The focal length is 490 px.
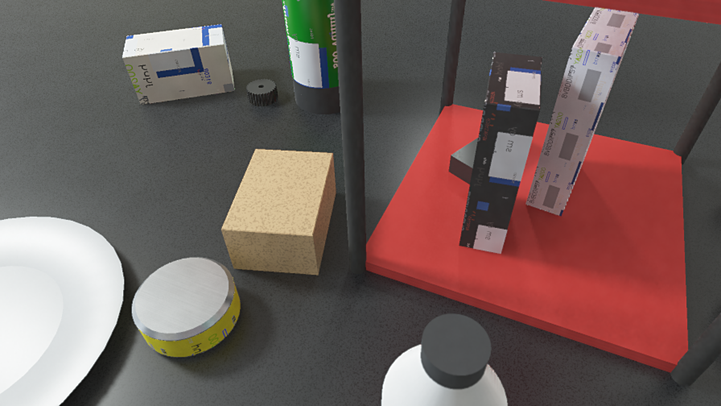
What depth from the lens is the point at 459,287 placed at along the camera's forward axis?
17.28 inches

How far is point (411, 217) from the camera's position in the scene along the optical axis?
0.503 meters

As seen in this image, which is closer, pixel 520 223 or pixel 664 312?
pixel 664 312

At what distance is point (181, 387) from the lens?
0.391 meters

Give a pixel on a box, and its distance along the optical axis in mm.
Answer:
(179, 64), 664 mm

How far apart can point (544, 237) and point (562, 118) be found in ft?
0.387

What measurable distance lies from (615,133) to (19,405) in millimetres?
677

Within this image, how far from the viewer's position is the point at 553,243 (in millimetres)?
474

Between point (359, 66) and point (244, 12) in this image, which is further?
point (244, 12)

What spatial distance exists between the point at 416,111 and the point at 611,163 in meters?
0.248

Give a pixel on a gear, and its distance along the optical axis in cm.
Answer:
(262, 93), 66.9 cm

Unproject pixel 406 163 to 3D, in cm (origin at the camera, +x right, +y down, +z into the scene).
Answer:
(5.5, -4.8, 58.6)

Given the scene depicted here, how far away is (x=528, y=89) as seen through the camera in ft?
1.226

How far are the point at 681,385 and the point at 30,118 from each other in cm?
80.6

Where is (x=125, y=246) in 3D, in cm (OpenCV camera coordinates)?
(-24.0, 4.4, 50.1)

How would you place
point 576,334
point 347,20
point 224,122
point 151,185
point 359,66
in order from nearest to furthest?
1. point 347,20
2. point 359,66
3. point 576,334
4. point 151,185
5. point 224,122

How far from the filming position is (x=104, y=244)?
482 mm

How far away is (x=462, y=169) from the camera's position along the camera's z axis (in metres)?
0.534

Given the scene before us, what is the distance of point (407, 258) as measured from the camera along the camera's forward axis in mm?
465
